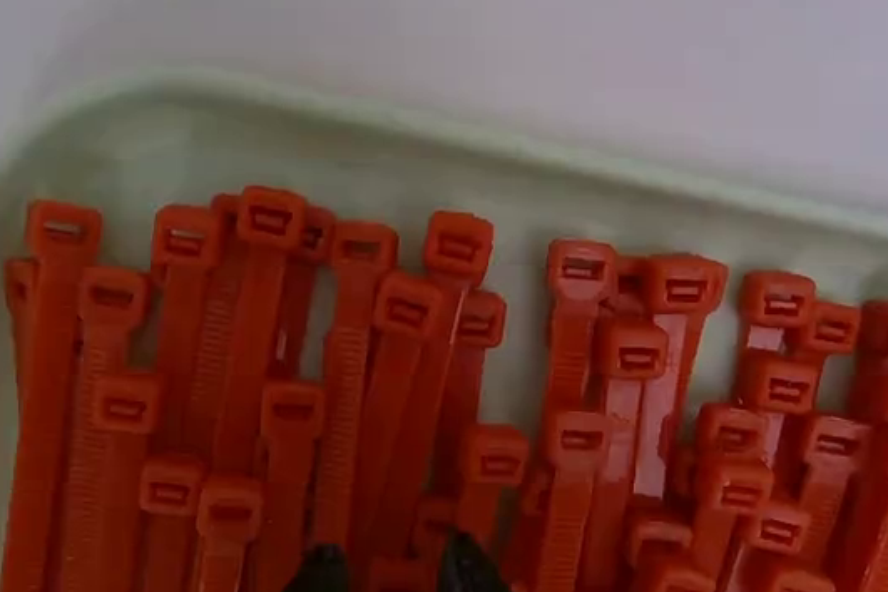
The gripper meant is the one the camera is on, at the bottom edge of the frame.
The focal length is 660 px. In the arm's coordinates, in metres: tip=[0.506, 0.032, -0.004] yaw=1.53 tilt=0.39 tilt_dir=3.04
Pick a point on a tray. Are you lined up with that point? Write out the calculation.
Tray: pixel (134, 146)
Where the gripper would land: (394, 553)
Error right in the image ≈ -0.040 m
Error up in the image ≈ 0.062 m
Image right, in the arm's axes = (cos(yaw), sin(yaw)) = (cos(1.53), sin(1.53)) = (0.041, 0.999)
Image up, in the arm's axes = (-sin(yaw), cos(yaw)) = (-0.999, 0.041)
Move = error right × image right + error up × image up = -0.040 × (0.041, 0.999) + 0.062 × (-0.999, 0.041) = (-0.064, -0.037) m
New position = tip + move = (0.506, 0.032) + (-0.064, -0.037) = (0.442, -0.005) m
Length of the move = √((-0.064)² + (-0.037)²) = 0.074 m
Lined up (within 0.02 m)? 0.074 ≥ 0.02, so no
